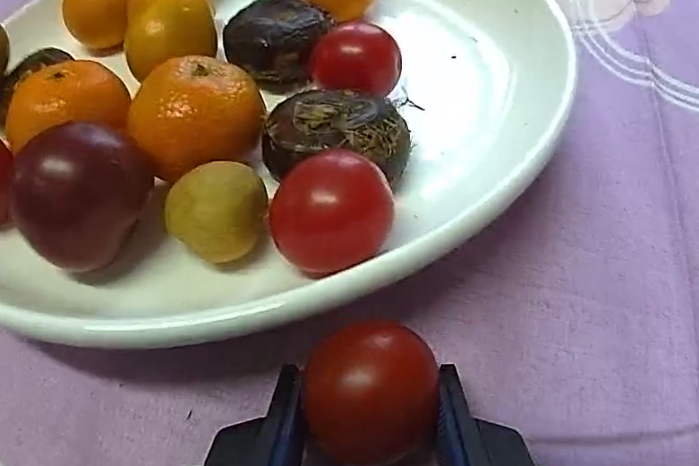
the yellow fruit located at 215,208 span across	26mm
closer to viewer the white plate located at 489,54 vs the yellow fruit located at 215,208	the yellow fruit
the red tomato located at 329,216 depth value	126mm
